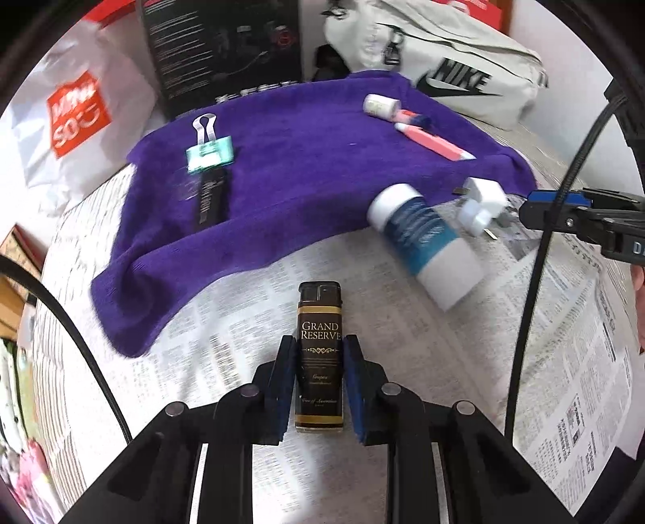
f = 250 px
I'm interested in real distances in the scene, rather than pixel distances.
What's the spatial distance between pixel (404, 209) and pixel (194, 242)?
11.7 cm
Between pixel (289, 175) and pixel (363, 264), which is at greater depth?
pixel (289, 175)
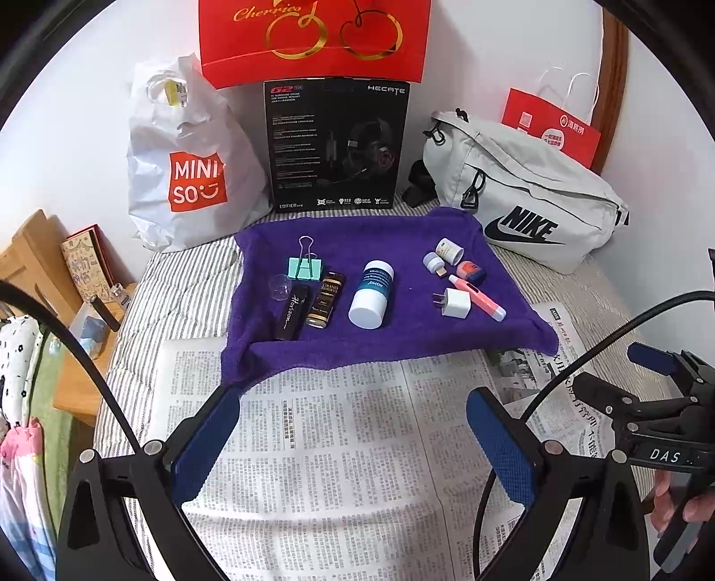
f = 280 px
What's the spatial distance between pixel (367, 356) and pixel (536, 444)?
20.5 cm
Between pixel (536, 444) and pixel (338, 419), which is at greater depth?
pixel (338, 419)
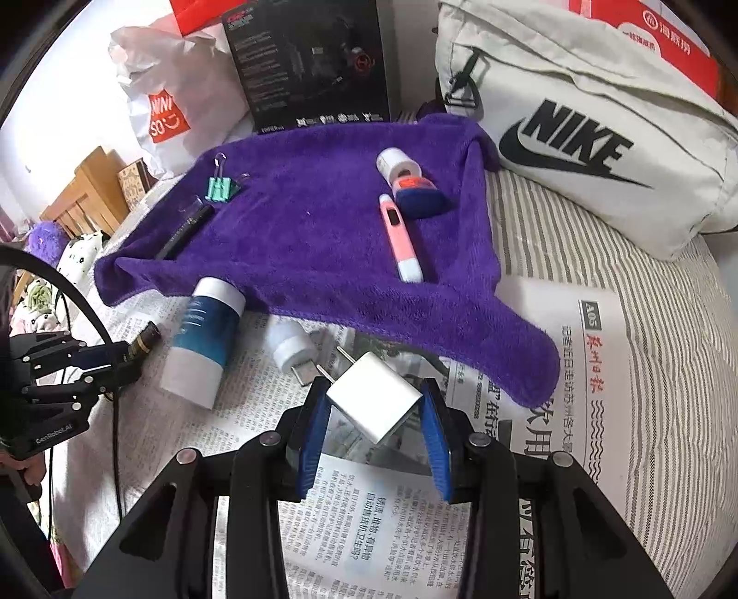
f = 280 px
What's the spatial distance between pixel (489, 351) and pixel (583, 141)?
19.3 cm
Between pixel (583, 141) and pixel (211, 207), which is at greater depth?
pixel (211, 207)
